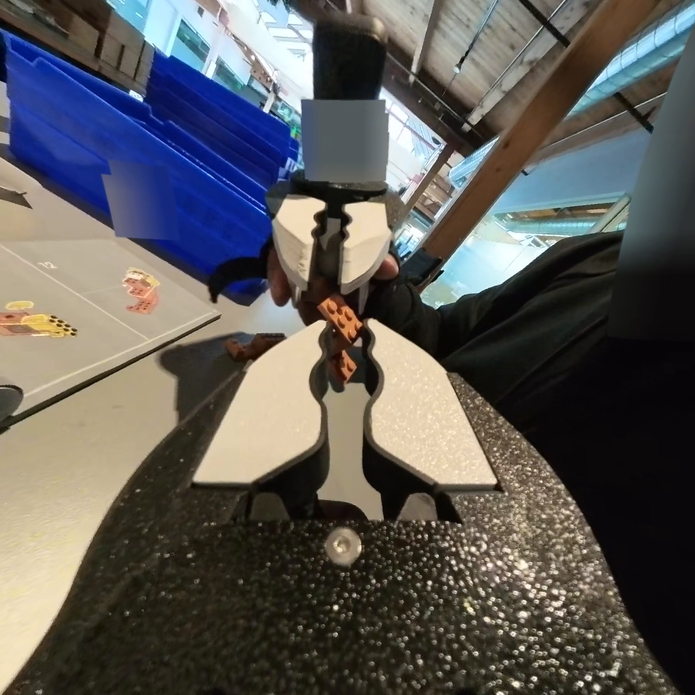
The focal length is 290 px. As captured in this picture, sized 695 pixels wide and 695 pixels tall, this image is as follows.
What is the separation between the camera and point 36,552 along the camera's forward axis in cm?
10.9

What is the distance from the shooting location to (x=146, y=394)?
0.611 ft

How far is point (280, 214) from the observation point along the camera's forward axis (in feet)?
0.546

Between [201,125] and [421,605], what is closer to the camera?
[421,605]

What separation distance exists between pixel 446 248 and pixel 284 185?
5.562 feet

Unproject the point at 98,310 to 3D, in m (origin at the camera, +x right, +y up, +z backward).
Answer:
(-0.180, 0.027, -0.210)

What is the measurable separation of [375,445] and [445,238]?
1842mm

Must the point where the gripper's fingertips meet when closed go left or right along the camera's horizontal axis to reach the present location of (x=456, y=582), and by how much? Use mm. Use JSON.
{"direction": "right", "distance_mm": 18}

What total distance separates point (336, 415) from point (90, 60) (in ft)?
8.034

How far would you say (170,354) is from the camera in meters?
0.225

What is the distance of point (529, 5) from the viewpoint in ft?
7.977

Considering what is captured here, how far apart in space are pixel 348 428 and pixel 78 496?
20.0 cm

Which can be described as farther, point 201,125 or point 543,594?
point 201,125

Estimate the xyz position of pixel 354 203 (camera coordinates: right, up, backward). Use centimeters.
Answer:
(0.5, 9.5, -19.2)

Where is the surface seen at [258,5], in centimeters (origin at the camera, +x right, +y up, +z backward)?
(-142.2, 544.4, -464.8)

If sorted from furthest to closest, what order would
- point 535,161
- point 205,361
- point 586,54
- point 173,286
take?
point 535,161, point 586,54, point 173,286, point 205,361

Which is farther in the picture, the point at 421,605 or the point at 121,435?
the point at 121,435

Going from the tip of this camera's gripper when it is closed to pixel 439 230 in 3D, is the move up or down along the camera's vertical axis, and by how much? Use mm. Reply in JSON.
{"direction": "up", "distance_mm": 666}

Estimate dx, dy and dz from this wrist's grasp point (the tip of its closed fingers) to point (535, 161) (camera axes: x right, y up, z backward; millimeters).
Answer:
(2935, 2890, -4416)

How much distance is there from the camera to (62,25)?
65.46 inches

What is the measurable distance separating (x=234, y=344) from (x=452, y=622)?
0.821ft

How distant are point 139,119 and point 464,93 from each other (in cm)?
622.2

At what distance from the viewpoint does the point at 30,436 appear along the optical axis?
0.135 m

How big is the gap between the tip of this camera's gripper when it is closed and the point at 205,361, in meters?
0.155

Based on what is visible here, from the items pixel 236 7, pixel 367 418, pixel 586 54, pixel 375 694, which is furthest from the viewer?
pixel 236 7

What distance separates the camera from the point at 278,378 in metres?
0.091

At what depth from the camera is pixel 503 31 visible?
3.361 m
